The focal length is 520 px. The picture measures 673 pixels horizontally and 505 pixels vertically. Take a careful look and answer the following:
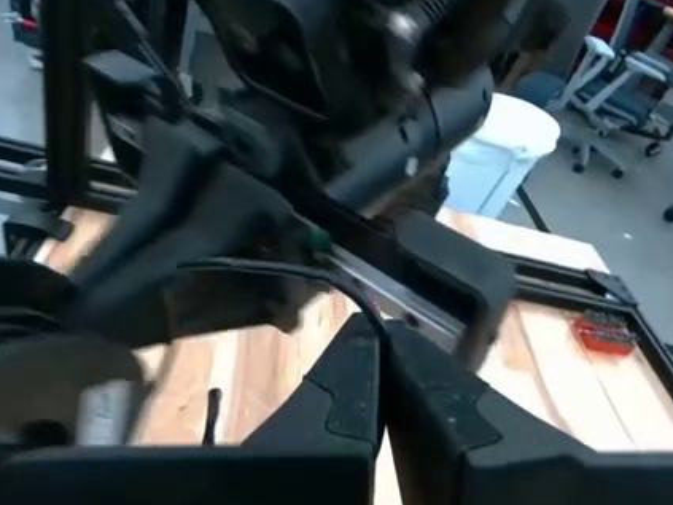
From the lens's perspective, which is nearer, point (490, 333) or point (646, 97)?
point (490, 333)

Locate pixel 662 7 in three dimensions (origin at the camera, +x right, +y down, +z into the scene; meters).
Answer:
(2.216, -1.666, 3.482)

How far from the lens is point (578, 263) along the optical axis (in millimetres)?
792

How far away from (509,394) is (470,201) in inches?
54.55

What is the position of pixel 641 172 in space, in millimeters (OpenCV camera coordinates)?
(2197, -573, 3701)

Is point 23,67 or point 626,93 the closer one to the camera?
point 23,67

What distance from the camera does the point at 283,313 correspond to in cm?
17.1

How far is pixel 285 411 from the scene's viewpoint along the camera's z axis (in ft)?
0.215

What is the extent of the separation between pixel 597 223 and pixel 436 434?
122.73 inches

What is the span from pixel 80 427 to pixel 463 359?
0.104 metres

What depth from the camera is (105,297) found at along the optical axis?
0.137 metres

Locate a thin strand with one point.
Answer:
(253, 265)

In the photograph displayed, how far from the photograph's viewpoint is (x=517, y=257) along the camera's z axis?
2.362 ft

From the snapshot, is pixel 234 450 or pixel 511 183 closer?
pixel 234 450

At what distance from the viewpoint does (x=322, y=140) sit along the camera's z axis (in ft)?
0.530

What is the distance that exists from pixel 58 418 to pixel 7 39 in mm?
2814

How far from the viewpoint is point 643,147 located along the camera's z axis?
160.28 inches

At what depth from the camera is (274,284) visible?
0.163m
